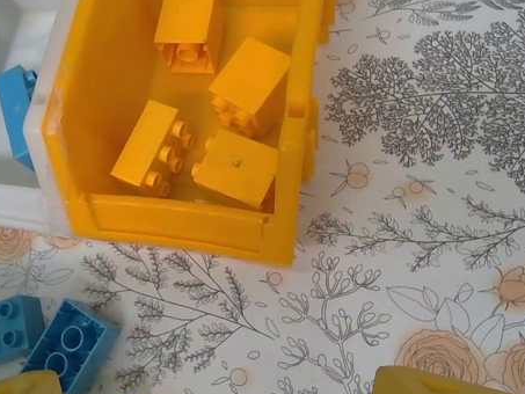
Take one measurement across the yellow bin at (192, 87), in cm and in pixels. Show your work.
True span ≈ 12.3 cm
Edges: (58, 71), (317, 103)
Span in the image = sqrt((317 - 58)^2 + (103 - 71)^2) = 261 px
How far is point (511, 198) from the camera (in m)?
0.227
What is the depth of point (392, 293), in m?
0.229
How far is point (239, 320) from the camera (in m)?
0.243
